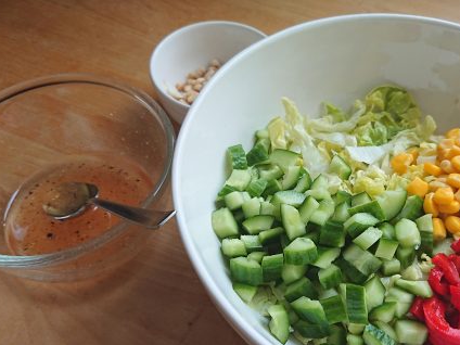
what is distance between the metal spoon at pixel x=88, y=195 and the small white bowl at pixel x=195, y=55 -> 153 mm
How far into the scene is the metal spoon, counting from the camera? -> 457 mm
